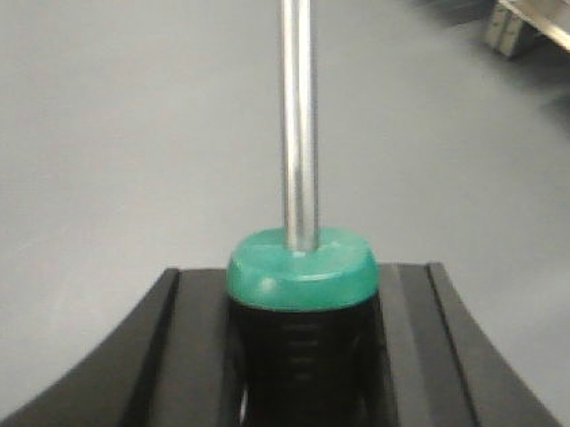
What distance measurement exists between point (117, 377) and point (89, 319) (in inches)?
50.96

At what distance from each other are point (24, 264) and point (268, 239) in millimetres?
1387

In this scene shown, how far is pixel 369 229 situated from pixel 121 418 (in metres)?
1.43

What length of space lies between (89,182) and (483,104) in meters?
1.05

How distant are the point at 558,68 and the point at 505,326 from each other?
37.08 inches

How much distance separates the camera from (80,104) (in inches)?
67.32

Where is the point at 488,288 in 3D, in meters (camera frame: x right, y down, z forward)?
(0.428, 0.157, 1.411)

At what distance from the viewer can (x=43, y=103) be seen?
5.599 feet

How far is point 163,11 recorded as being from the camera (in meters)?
2.00

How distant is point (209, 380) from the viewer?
8.9 centimetres

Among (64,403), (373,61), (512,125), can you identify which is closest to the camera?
(64,403)

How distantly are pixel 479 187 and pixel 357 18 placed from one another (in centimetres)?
75.2

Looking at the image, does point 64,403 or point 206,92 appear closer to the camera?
point 64,403

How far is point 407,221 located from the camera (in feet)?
4.98

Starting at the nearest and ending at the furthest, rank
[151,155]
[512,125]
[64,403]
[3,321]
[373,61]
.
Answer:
[64,403] < [3,321] < [151,155] < [512,125] < [373,61]

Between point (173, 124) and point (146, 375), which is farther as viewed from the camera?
point (173, 124)

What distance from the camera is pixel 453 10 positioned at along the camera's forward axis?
82.76 inches

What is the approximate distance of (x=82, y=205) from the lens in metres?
1.50

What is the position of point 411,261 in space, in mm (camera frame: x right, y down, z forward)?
(274, 104, 1444)

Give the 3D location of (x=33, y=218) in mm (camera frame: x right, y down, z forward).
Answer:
(-544, 9, 1467)

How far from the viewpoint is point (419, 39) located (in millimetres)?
1983

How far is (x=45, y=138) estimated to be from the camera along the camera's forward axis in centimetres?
162.6
